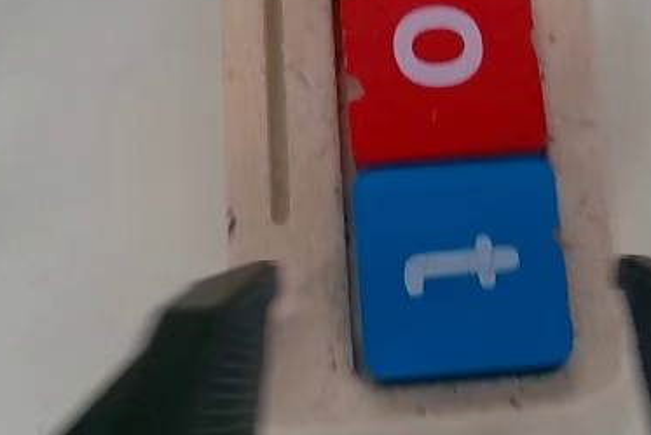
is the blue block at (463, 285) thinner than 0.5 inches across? No.
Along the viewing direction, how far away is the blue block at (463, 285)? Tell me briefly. Around 3.9 inches.
